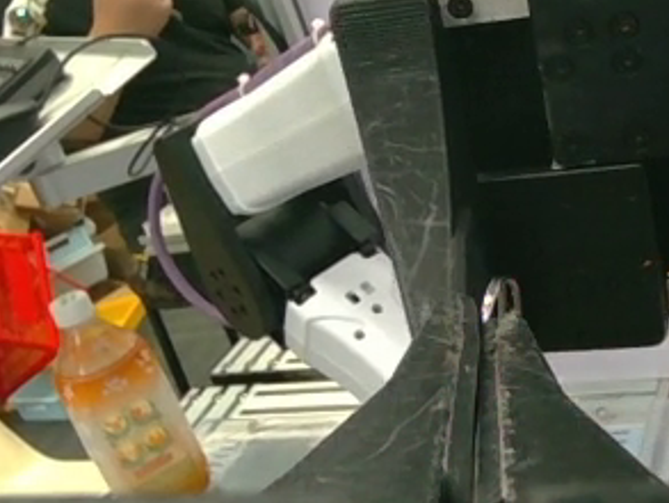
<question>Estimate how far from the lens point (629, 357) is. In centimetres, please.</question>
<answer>79.2 centimetres.</answer>
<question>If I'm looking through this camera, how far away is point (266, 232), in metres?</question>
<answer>Approximately 0.549 metres.</answer>
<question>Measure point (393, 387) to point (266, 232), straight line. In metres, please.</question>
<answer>Around 0.442 metres.</answer>
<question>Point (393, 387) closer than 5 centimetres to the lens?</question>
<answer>no</answer>
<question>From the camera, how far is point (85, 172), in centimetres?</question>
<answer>That's 77.8 centimetres.</answer>
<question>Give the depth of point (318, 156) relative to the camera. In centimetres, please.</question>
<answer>45.5 centimetres, roughly.</answer>
